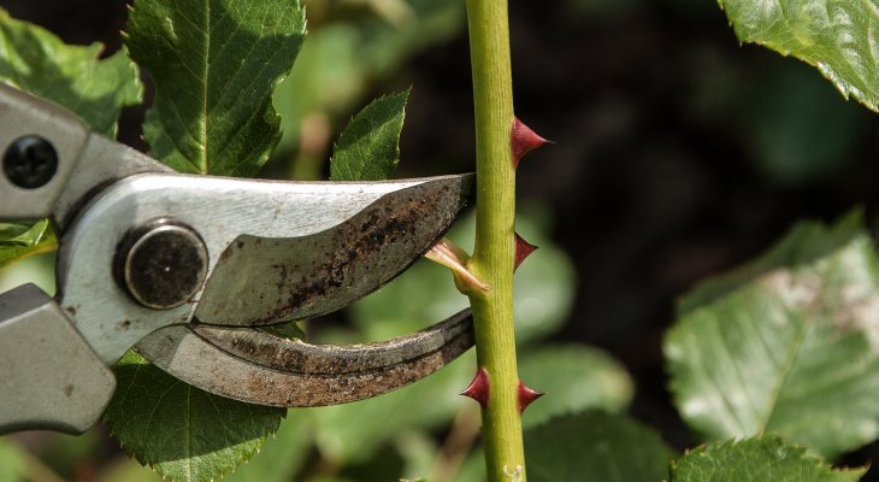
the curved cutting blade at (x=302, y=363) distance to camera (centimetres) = 30.2
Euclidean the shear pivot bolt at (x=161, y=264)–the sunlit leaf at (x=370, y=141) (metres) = 0.045
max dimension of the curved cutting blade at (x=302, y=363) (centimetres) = 6.0
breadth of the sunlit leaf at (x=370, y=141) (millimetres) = 11
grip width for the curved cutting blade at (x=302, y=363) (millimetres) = 12
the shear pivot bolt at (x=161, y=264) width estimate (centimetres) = 1.6
